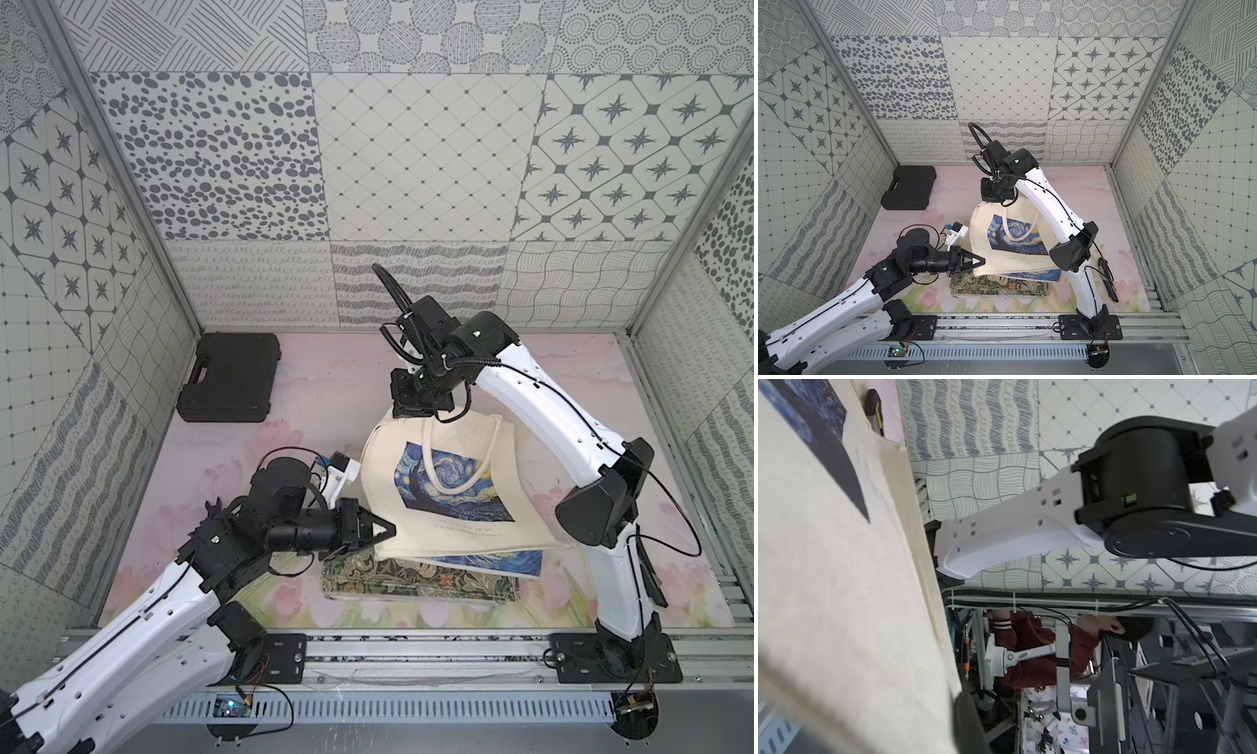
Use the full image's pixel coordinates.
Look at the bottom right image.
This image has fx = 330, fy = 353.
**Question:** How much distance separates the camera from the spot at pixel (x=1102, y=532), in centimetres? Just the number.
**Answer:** 27.4

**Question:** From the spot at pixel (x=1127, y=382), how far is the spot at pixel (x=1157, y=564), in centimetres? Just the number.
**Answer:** 35.4

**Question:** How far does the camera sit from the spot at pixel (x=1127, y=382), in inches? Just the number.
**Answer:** 24.2

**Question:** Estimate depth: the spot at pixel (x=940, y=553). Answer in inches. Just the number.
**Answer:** 14.4

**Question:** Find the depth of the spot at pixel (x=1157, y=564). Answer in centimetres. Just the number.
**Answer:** 77.6

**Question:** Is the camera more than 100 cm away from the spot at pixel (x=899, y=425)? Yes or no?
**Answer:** No.

